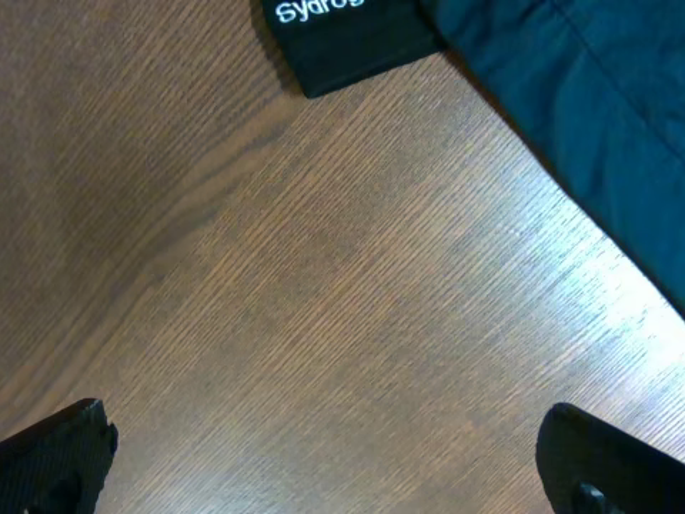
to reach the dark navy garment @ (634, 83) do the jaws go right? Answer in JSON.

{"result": true}

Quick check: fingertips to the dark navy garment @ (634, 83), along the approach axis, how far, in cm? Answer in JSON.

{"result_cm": 15.5}

